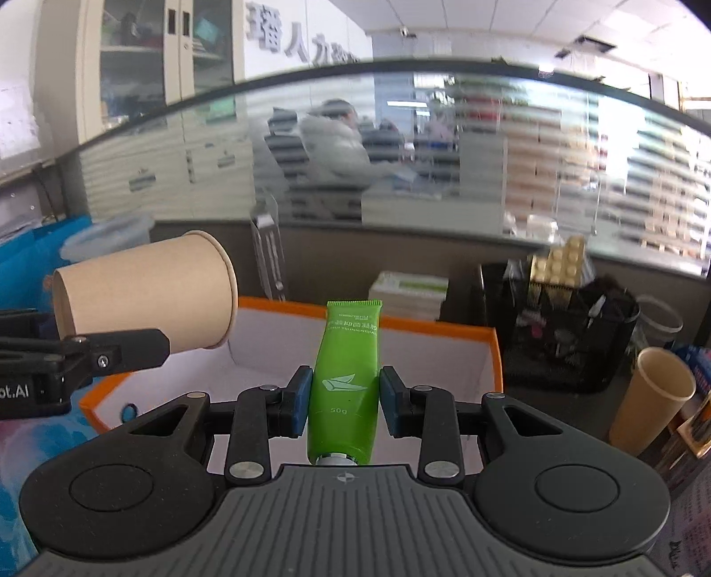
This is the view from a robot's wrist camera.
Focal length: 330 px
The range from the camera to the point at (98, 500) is 0.038 metres.
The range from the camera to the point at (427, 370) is 0.292 metres.
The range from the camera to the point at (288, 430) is 0.090 metres.
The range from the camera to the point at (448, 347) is 0.274 metres.
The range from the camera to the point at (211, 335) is 0.171 metres.
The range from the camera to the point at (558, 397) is 0.305 metres.
